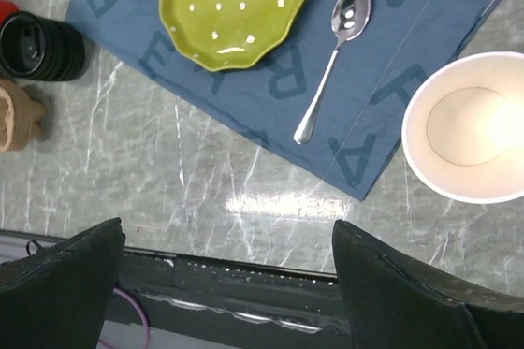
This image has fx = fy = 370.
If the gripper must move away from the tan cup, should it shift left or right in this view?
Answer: left
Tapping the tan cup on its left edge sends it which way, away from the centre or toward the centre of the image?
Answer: away from the centre
